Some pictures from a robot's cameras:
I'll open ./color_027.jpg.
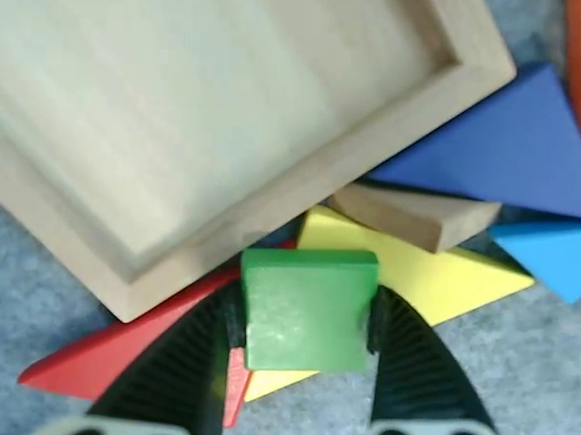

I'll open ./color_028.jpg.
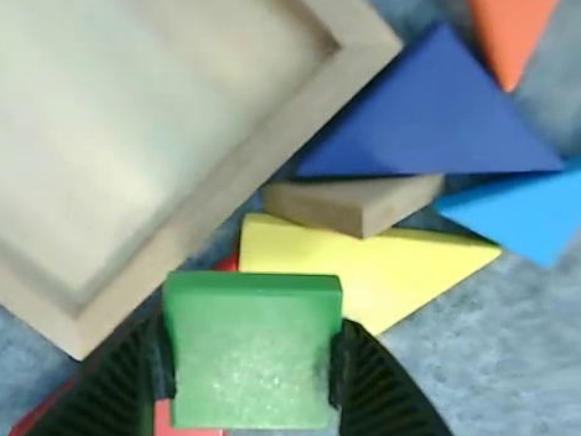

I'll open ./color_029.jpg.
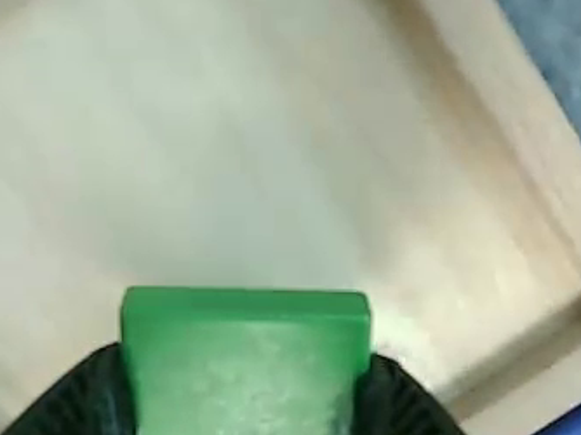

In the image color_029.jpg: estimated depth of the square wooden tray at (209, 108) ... 5 inches
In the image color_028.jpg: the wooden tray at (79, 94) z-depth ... 5 inches
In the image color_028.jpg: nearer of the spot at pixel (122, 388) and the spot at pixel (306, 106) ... The spot at pixel (122, 388)
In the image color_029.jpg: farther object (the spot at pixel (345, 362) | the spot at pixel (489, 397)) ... The spot at pixel (489, 397)
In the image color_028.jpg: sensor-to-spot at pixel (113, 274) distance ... 6 inches
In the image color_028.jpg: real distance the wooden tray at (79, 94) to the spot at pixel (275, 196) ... 2 inches
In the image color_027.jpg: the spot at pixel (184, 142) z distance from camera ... 4 inches
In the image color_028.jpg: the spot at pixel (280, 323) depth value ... 4 inches
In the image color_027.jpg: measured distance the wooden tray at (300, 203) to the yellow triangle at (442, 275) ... 2 inches
